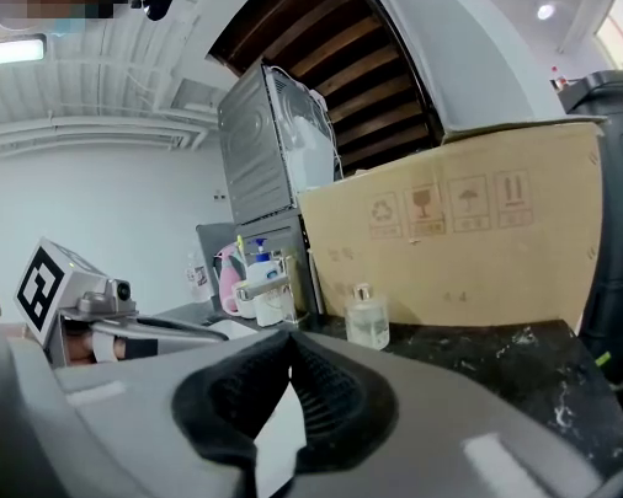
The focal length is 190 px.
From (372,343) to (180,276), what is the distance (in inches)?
91.91

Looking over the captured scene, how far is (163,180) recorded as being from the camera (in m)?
1.809

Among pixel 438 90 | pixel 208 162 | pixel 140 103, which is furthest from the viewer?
pixel 208 162

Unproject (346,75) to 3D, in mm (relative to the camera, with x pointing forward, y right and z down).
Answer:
(1248, 344, -1500)

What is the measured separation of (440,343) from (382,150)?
7.002ft

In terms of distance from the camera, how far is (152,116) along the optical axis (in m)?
1.368

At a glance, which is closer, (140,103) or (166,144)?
(140,103)

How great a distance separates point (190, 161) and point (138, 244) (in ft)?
4.308

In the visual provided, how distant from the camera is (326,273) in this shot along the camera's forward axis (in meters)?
0.394

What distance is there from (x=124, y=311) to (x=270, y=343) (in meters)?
0.159

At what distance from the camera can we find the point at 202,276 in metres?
0.670

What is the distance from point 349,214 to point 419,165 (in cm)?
13.4

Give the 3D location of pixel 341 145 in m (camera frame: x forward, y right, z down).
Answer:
(1.948, 0.362, -1.173)

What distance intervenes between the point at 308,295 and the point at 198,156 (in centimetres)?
276.5

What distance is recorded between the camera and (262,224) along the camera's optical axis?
891 mm

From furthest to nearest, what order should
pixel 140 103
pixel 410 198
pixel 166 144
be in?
1. pixel 166 144
2. pixel 140 103
3. pixel 410 198

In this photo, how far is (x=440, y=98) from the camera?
1.160 meters

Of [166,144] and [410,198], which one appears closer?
[410,198]

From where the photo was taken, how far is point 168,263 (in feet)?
5.921

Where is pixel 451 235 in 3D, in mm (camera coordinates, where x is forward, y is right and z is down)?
(230, 195, -17)

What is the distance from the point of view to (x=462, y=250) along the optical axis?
0.744 ft

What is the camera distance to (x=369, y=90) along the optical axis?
1376 mm

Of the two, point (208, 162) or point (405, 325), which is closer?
point (405, 325)
